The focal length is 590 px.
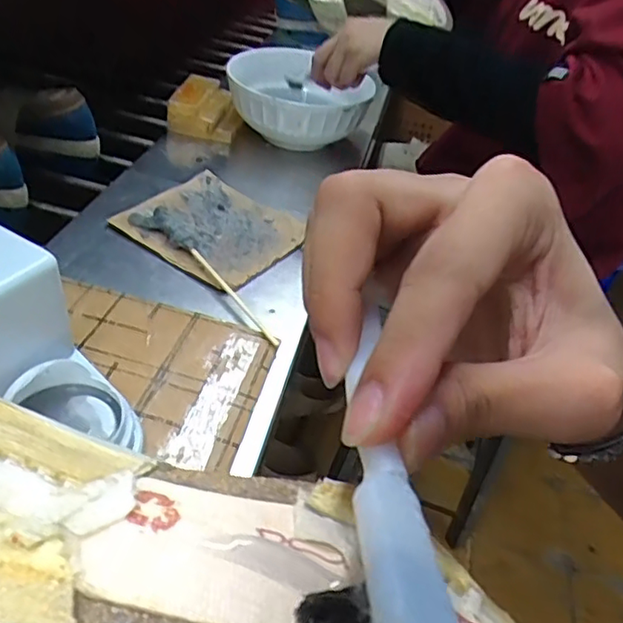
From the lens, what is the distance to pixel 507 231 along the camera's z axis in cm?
14.5

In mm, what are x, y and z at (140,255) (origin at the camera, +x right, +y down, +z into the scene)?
(-152, -50, 519)

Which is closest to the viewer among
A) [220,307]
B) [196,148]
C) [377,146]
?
[220,307]

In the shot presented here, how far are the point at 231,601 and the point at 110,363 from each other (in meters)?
0.337

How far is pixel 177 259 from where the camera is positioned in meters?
0.516

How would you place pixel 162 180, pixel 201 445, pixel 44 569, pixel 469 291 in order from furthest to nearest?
pixel 162 180 > pixel 201 445 > pixel 469 291 > pixel 44 569

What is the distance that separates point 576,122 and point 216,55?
0.709 m

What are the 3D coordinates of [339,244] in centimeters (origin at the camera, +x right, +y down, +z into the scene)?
(0.7, -1.6, 14.4)

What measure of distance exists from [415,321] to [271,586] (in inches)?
2.39

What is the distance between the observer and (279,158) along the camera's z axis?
72.7 centimetres

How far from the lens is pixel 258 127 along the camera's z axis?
69.2cm

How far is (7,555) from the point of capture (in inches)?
3.37

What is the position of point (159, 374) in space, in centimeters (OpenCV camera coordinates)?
(-10.6, 4.4, 40.7)

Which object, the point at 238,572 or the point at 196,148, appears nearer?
the point at 238,572

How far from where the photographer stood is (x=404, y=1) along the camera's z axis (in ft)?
2.531

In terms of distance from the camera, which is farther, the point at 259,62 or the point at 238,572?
the point at 259,62

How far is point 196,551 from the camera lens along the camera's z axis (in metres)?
0.102

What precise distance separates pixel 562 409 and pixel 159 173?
1.846 feet

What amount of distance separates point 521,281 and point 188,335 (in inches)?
12.39

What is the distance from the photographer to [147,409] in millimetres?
383

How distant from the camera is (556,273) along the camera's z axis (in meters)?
0.160

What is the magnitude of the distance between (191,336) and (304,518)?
1.098 ft

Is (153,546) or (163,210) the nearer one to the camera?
(153,546)
